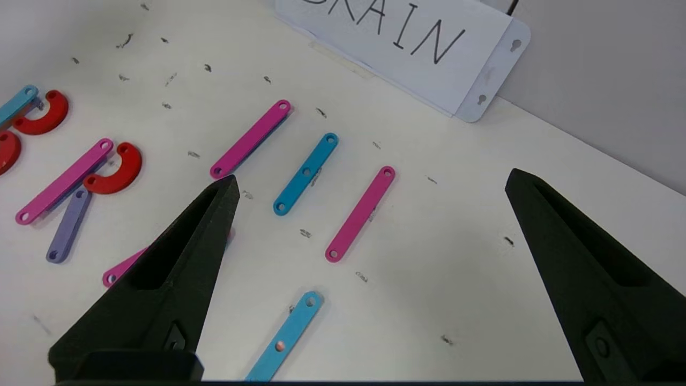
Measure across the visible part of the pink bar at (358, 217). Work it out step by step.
Physical size ≈ 13.0 cm
Edge pixels: (329, 261), (391, 167)
Apparent size = √((391 − 329)² + (261 − 167)²) = 113 px
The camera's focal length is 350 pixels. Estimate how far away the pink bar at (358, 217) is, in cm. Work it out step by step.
Depth = focal length × physical size ÷ apparent size = 350 × 13.0 ÷ 113 = 40.3 cm
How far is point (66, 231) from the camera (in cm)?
38.1
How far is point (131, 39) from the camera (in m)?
0.487
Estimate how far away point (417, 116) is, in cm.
43.7
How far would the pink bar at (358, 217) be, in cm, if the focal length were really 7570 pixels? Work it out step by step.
Depth = focal length × physical size ÷ apparent size = 7570 × 13.0 ÷ 113 = 870.9 cm
